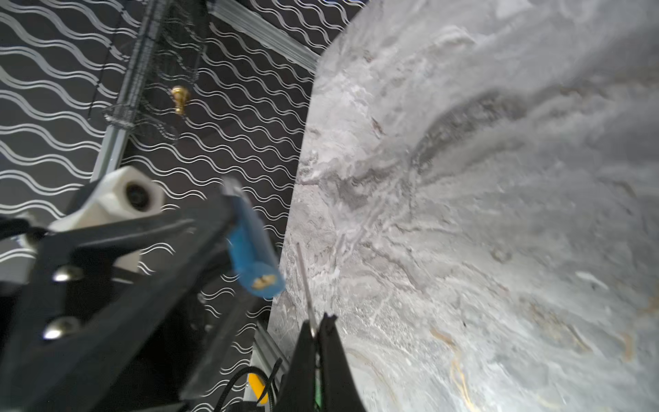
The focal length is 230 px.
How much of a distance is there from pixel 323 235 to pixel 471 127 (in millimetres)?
282

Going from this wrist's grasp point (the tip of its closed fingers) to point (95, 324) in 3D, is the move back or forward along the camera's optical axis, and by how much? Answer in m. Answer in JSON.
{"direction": "back", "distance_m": 0.019}

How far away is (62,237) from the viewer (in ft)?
0.31

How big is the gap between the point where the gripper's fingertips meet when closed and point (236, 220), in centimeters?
5.4

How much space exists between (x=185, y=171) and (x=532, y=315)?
61.8cm

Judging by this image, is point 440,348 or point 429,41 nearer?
point 440,348

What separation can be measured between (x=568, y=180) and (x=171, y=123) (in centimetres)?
65.6

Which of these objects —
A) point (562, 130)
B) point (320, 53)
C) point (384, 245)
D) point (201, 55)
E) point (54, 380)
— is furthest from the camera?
point (320, 53)

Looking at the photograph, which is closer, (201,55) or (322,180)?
(322,180)

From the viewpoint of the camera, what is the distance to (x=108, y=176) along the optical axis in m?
0.16

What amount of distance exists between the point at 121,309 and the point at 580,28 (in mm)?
338

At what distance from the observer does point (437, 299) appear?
232 mm

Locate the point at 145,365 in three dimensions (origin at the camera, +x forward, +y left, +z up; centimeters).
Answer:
(10.6, 7.9, -7.1)

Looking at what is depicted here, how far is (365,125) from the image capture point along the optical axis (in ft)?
1.32

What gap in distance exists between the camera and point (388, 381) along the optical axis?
260 millimetres

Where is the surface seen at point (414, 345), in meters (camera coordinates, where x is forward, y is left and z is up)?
(0.243, -0.102, -0.144)

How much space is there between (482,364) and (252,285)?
8.30 inches

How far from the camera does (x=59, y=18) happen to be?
440 mm

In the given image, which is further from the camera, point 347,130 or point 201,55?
point 201,55

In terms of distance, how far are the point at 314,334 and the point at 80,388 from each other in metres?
0.07

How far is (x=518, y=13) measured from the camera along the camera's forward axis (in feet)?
0.74

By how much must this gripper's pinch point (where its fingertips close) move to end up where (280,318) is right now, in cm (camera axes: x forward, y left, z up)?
(42.2, 8.4, -19.8)

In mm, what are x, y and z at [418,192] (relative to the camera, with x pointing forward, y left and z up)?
(280, -122, 9)

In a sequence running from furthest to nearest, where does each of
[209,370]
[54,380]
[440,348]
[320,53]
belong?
1. [320,53]
2. [440,348]
3. [209,370]
4. [54,380]

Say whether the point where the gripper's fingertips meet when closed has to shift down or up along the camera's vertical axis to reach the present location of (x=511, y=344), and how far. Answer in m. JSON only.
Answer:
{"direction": "down", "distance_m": 0.054}

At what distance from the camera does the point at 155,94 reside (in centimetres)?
52.0

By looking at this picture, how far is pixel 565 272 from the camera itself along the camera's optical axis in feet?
0.53
